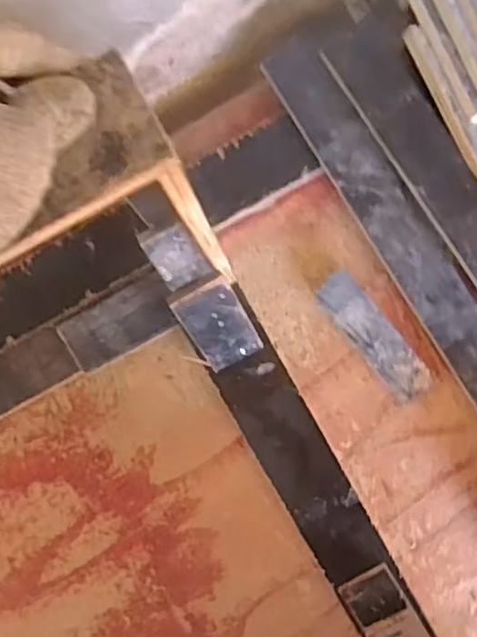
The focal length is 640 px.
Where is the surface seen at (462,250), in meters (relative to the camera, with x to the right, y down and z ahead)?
(0.242, -0.069, 0.695)

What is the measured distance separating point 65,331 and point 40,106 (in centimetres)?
42.3

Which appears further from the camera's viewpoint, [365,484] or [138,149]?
[365,484]

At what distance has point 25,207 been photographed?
0.334m

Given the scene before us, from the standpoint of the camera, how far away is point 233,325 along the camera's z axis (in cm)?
70.0

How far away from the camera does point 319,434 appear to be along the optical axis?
2.355 ft

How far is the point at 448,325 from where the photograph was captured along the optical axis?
70.8 cm

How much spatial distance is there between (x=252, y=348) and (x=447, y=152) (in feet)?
0.957

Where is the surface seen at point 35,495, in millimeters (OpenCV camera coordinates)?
(-239, 213, 765)

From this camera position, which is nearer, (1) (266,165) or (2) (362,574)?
(2) (362,574)

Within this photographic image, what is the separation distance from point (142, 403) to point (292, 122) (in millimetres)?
351

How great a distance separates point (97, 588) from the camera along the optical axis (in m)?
0.740

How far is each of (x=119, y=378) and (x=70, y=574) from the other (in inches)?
9.44

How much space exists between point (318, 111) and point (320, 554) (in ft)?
1.586

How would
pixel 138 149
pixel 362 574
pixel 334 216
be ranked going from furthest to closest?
pixel 334 216 > pixel 362 574 > pixel 138 149

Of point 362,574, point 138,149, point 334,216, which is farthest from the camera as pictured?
point 334,216

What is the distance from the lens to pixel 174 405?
29.90 inches

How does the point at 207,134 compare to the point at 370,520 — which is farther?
the point at 207,134

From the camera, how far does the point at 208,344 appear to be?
707 millimetres

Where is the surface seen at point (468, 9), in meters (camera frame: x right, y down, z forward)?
(0.240, -0.305, 0.720)

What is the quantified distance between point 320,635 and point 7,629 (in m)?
0.378

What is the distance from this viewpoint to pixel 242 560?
0.725 metres

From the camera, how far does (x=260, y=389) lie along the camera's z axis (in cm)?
73.3
